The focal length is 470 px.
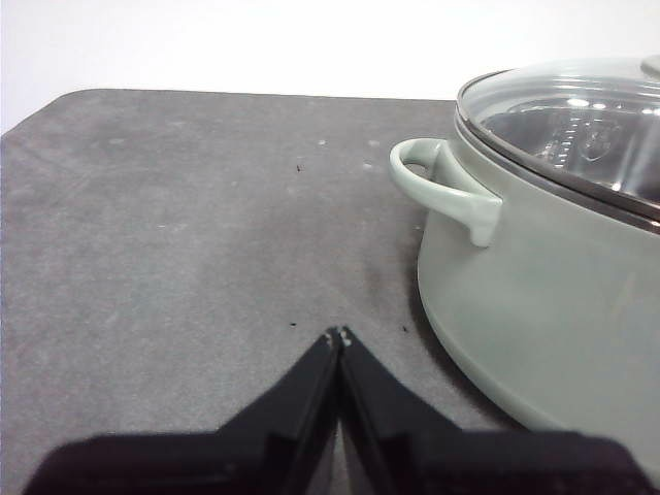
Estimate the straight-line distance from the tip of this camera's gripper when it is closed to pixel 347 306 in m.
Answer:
0.191

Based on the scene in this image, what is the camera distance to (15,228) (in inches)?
15.26

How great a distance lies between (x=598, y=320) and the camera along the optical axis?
0.595ft

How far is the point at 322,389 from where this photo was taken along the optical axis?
0.097m

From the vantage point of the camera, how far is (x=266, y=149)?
552 millimetres

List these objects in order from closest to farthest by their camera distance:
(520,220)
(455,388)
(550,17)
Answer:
1. (520,220)
2. (455,388)
3. (550,17)

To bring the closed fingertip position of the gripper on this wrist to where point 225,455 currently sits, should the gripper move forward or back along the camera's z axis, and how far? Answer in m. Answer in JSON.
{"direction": "back", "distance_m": 0.079}

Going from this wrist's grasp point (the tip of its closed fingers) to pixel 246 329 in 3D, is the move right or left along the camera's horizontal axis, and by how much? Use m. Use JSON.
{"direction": "left", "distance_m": 0.058}

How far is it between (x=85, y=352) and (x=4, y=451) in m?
0.066

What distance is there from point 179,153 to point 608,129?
0.419 m

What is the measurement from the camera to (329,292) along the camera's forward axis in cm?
33.6

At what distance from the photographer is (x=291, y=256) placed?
1.220 feet

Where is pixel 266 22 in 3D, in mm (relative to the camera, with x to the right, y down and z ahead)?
(-105, -335, 697)

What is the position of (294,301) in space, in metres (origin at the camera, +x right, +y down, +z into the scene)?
(-0.030, 0.037, 0.326)

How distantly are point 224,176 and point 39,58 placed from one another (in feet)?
1.474

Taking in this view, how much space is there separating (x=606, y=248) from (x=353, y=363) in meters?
0.117

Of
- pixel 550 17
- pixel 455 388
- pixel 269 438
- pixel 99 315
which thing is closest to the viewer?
pixel 269 438

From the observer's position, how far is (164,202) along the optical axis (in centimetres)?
43.3

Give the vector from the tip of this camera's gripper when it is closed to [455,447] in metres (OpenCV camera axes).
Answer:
(0.014, -0.004, -0.078)

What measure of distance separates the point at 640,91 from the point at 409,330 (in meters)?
0.229

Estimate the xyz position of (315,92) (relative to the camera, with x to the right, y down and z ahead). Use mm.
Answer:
(-37, -252, 758)

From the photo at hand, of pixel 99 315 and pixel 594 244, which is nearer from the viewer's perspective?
pixel 594 244

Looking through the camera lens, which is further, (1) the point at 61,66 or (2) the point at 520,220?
(1) the point at 61,66

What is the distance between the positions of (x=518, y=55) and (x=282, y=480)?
806 mm

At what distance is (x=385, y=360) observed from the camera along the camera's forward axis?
285 mm

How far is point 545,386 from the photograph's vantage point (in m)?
0.207

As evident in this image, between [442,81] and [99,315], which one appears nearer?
[99,315]
